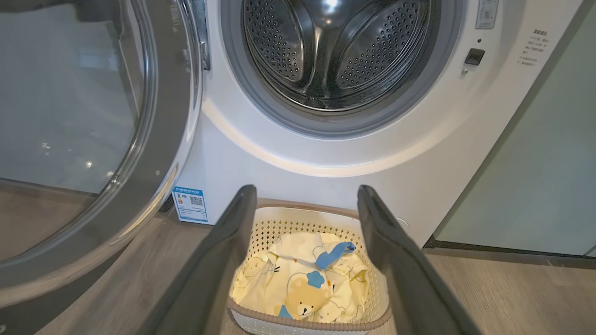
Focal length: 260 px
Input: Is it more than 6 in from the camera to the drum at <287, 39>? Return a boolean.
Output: True
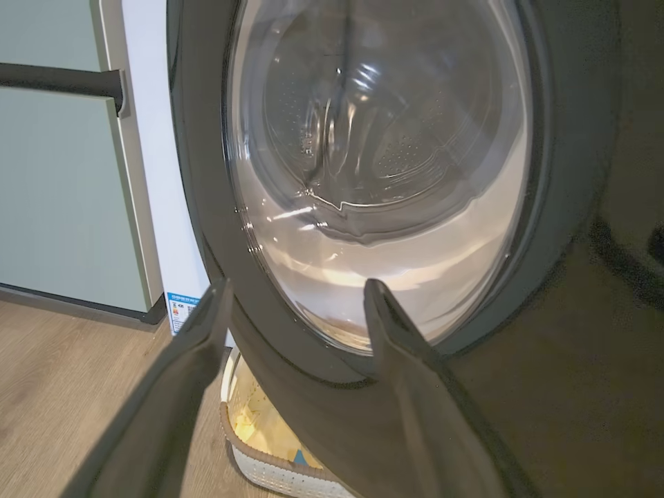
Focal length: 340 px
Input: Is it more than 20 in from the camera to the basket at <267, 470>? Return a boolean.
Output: False
